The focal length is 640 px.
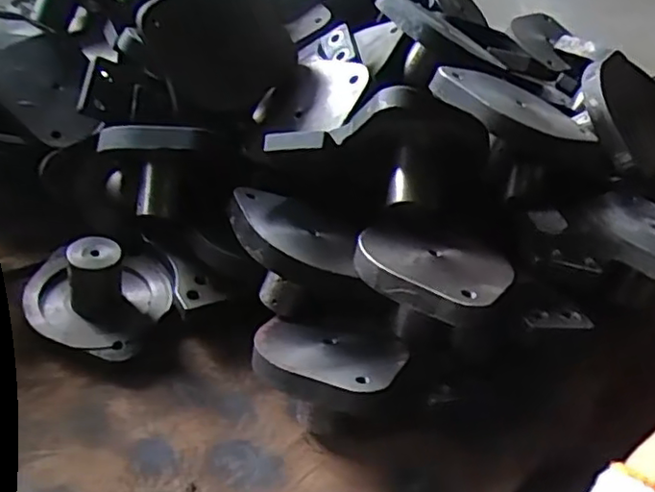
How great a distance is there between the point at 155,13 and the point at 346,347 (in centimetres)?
40.4

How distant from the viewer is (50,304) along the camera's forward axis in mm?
646

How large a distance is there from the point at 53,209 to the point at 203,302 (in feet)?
0.661

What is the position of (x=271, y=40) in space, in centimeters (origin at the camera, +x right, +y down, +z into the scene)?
(-6.9, -25.3, 78.6)

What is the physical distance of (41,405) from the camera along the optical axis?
0.571m

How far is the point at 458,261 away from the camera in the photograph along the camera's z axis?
558 millimetres

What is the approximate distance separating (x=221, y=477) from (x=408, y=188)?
0.299 m

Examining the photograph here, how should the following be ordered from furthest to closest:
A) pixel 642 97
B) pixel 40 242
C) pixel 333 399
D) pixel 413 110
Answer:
1. pixel 642 97
2. pixel 40 242
3. pixel 413 110
4. pixel 333 399

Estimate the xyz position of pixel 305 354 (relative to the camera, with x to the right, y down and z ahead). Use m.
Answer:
(-0.018, 0.091, 0.539)

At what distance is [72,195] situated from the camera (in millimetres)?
698

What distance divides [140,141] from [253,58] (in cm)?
19.1

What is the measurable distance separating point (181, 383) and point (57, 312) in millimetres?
148

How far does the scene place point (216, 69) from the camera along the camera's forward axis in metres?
0.709

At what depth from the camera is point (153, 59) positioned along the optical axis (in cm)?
68.5

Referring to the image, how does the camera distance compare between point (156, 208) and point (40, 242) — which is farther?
point (40, 242)

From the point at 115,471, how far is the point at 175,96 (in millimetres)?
396

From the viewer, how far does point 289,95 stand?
0.738 meters

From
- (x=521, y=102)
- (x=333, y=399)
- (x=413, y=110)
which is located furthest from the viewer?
(x=521, y=102)

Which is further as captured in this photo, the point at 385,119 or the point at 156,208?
the point at 156,208

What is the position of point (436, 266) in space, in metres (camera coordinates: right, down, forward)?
(0.092, 0.017, 0.540)

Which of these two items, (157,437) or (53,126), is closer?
(157,437)

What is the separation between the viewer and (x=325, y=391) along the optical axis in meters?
0.496

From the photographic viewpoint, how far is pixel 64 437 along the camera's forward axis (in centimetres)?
55.2
